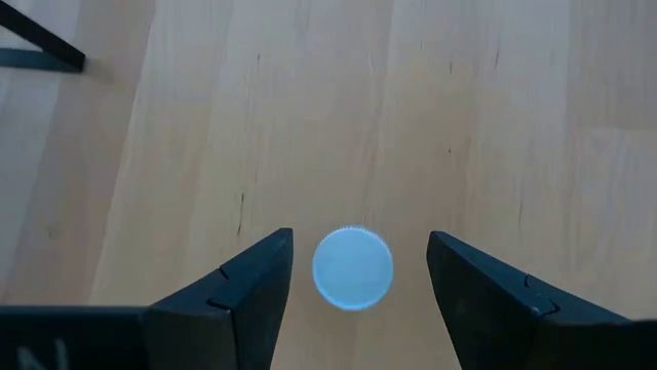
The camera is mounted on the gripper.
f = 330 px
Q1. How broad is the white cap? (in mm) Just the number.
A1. 26

